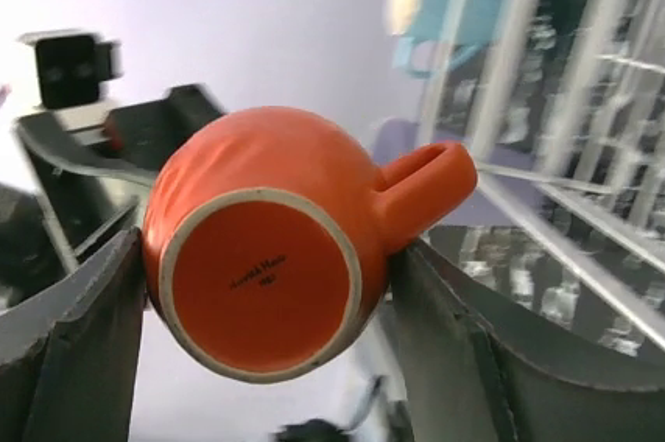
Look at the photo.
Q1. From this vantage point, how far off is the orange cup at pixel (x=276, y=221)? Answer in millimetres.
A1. 113

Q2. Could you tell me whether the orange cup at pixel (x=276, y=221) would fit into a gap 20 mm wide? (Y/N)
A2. N

